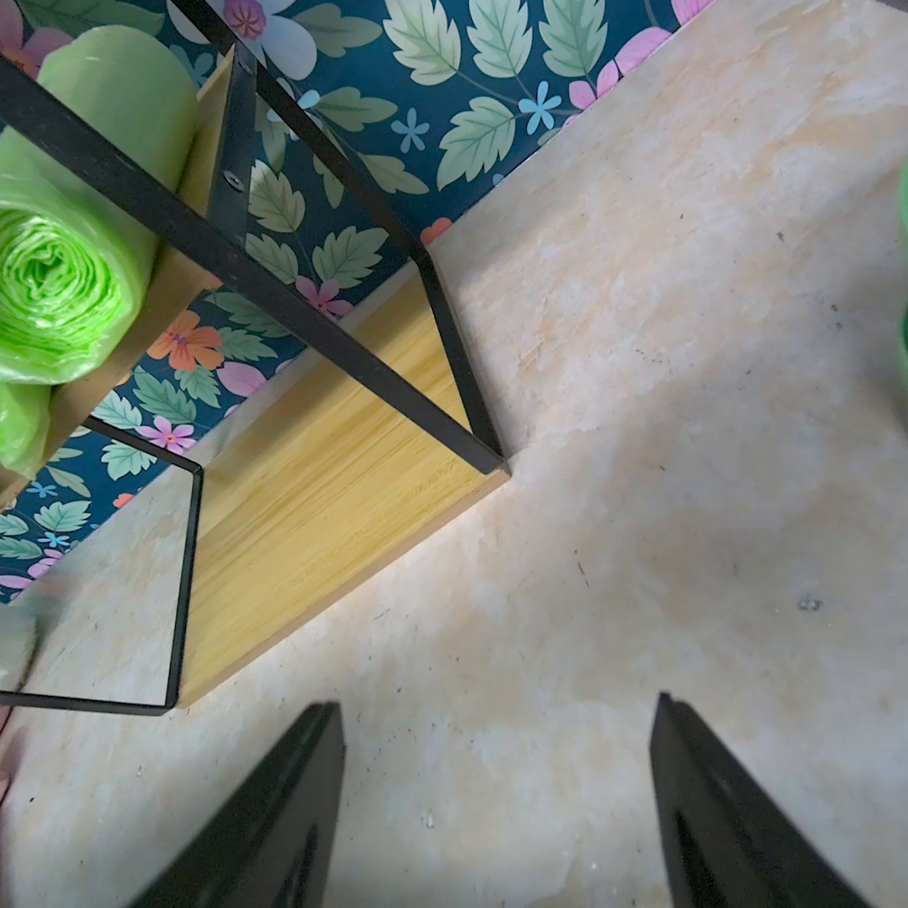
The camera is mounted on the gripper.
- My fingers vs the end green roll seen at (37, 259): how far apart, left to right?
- Left by 12.2cm.
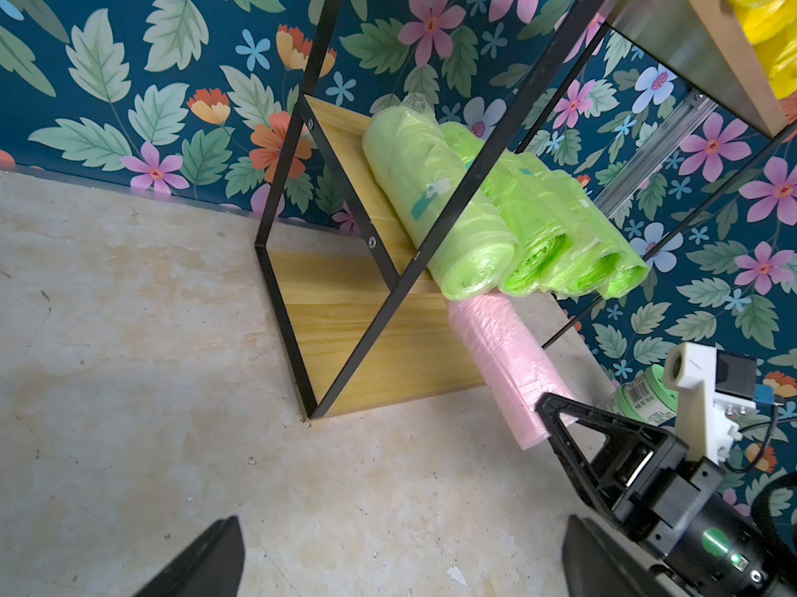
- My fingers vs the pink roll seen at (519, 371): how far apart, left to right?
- Right by 8.5cm.
